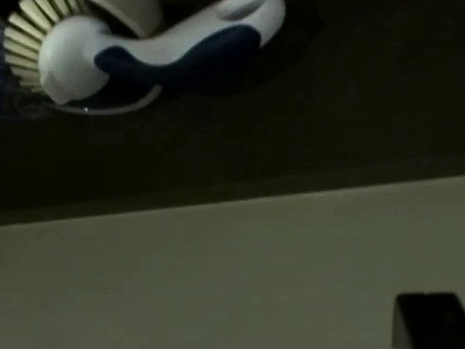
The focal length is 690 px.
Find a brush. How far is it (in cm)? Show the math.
Location: (65, 53)
Edges: (4, 44), (260, 48)
Apparent size = √((260 − 4)² + (48 − 44)²) = 256 px
Actual size ≈ 14.0 cm
Depth = focal length × actual size / apparent size = 690 × 14.0 / 256 = 37.7 cm
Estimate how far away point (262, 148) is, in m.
0.40
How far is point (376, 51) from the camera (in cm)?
38.1
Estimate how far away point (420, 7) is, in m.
0.37
